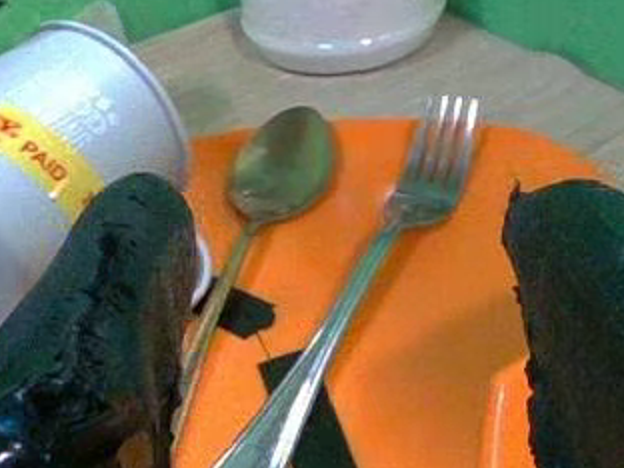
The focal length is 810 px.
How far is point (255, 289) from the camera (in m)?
0.284
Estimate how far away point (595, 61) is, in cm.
37.3
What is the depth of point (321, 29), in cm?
39.9
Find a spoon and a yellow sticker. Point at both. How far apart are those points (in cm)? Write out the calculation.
Spoon: pixel (281, 175), depth ≈ 31.8 cm
Yellow sticker: pixel (9, 131), depth ≈ 23.9 cm
Offset across the image ≈ 8.1 cm
Depth offset = 31.8 - 23.9 = 7.9 cm
Straight-line distance = √(offset across the image² + depth offset²) = √(8.1² + 7.9²) = 11.3 cm
